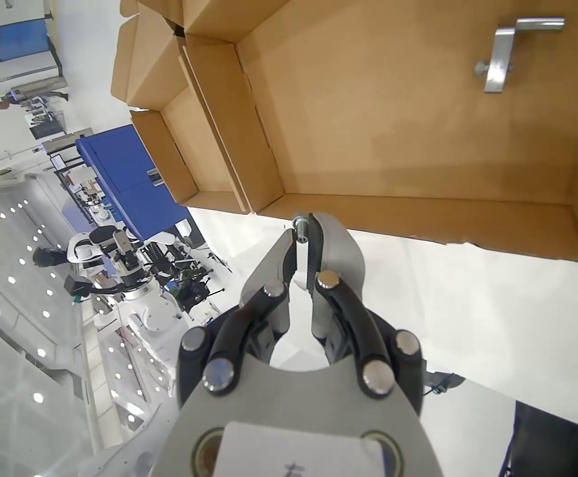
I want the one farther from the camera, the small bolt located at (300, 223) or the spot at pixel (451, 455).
spot at pixel (451, 455)

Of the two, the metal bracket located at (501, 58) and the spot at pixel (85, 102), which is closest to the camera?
metal bracket located at (501, 58)

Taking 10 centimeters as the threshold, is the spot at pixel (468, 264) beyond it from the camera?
Yep.

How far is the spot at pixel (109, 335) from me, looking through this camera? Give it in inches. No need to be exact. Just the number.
178

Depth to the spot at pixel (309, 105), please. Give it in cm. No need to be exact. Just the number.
24

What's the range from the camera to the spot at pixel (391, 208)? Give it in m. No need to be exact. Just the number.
0.21

